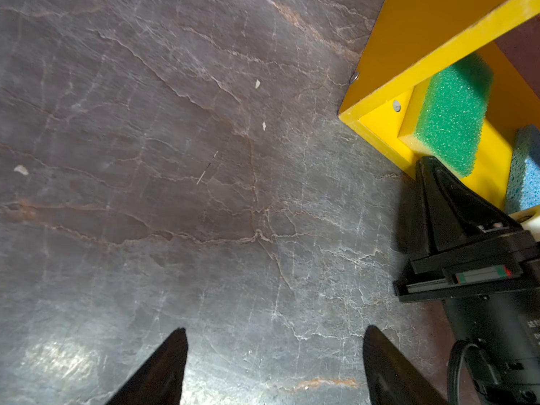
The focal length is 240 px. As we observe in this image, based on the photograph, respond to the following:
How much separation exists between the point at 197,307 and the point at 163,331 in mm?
21

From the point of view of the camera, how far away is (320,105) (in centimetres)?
19.6

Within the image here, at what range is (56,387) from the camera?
4.81 inches

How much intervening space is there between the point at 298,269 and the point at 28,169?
0.539 ft

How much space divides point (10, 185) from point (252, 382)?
170 mm

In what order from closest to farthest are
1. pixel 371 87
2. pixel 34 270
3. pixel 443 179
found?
pixel 34 270, pixel 371 87, pixel 443 179

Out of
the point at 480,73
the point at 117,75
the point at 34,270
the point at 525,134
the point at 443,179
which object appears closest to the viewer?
the point at 34,270

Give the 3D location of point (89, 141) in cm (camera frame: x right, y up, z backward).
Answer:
(-10.0, 3.2, -13.8)

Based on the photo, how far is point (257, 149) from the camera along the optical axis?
0.568 ft

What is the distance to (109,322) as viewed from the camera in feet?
0.438

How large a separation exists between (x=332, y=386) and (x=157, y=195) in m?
0.177

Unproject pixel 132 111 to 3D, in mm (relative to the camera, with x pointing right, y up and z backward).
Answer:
(-82, 50, -146)

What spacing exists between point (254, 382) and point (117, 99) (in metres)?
0.185

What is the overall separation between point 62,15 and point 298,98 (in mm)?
149

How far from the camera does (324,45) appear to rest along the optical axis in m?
0.202

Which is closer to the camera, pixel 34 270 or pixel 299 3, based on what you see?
pixel 34 270

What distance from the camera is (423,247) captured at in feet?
0.577

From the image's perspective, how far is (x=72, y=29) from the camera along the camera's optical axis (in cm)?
13.9

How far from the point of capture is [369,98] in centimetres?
16.9

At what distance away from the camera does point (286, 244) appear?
17.5 cm

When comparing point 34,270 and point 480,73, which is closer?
point 34,270

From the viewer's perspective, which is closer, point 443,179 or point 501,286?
point 501,286

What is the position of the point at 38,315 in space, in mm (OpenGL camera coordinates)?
(-114, -52, -123)
